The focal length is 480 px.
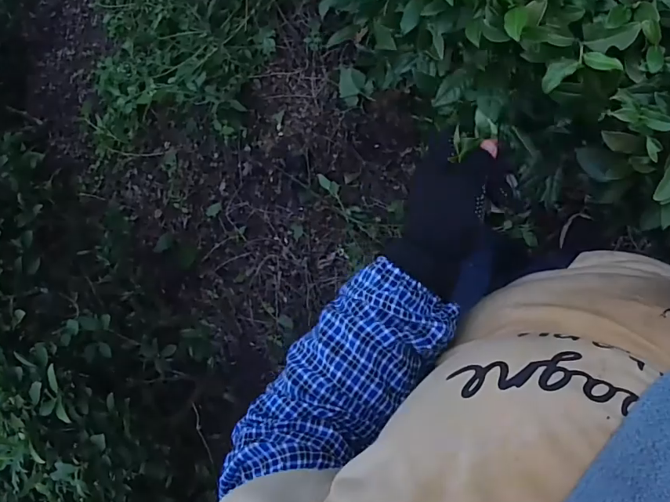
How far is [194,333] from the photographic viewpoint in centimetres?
114.3

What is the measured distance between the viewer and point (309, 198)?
1.336 meters

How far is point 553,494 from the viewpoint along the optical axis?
0.527 feet

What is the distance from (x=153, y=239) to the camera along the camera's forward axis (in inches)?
62.21

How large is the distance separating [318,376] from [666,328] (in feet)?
0.797

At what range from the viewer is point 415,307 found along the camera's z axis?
344 millimetres

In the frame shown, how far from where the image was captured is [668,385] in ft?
0.624

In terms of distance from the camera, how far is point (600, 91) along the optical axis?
354mm

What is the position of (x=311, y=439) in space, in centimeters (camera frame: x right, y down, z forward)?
(-2.1, 12.5, 30.9)

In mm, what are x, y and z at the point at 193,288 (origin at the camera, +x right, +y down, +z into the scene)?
(-479, 119, 1558)

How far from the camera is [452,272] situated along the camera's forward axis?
37.7cm

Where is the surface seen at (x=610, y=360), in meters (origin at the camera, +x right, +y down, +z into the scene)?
(0.135, 0.056, 0.207)

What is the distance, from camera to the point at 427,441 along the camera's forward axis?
19.2 cm
